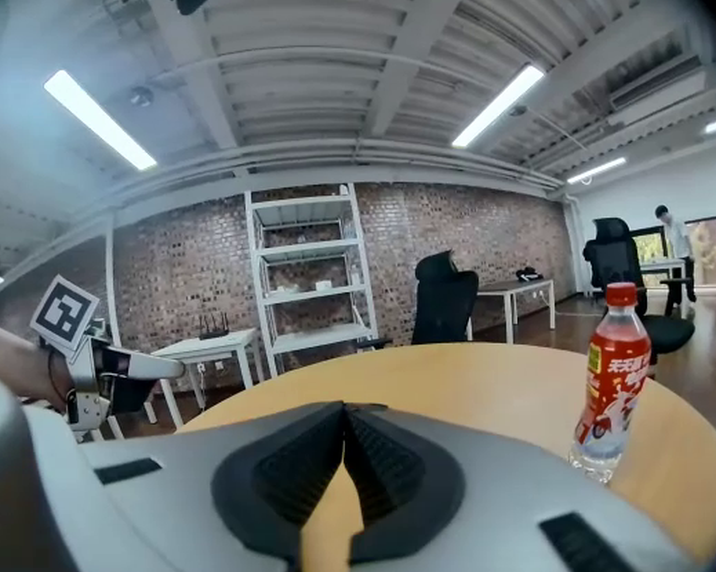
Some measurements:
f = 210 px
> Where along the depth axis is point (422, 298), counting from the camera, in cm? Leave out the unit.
121.4
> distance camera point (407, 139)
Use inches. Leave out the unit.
96.8
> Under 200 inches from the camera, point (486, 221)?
Yes.
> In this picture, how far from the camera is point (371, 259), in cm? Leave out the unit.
242.0
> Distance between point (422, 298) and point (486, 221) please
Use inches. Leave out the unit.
100.4
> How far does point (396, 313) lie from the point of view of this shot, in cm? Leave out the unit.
243.8
